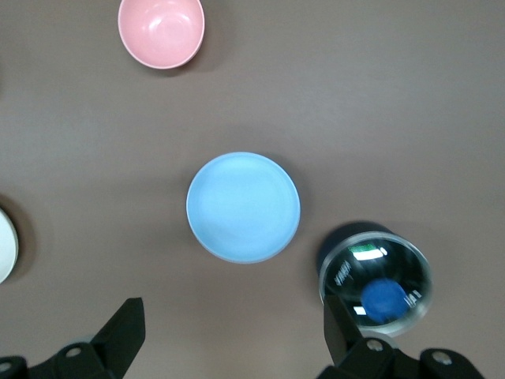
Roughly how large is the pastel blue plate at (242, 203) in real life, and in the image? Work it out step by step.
Physical size ≈ 20.0 cm
Opposite edges: (186, 208), (300, 208)
Size in the image = 300 − 186 = 114 px
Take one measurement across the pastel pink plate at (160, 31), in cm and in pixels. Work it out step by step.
Physical size ≈ 13.2 cm
Opposite edges: (120, 34), (203, 34)
Size in the image = 203 − 120 = 83 px
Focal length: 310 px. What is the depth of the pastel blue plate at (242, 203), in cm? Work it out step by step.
Distance from the camera = focal length × physical size ÷ size in the image = 310 × 20.0 ÷ 114 = 54.4 cm
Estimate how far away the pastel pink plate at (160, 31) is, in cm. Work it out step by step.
Distance from the camera = focal length × physical size ÷ size in the image = 310 × 13.2 ÷ 83 = 49.3 cm
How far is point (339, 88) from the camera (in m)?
0.504
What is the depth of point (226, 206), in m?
0.551
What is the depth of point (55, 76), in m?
0.542
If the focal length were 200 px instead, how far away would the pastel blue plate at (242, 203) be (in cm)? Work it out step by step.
Distance from the camera = focal length × physical size ÷ size in the image = 200 × 20.0 ÷ 114 = 35.1 cm
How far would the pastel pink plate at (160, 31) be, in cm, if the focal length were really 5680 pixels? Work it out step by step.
Distance from the camera = focal length × physical size ÷ size in the image = 5680 × 13.2 ÷ 83 = 903.3 cm
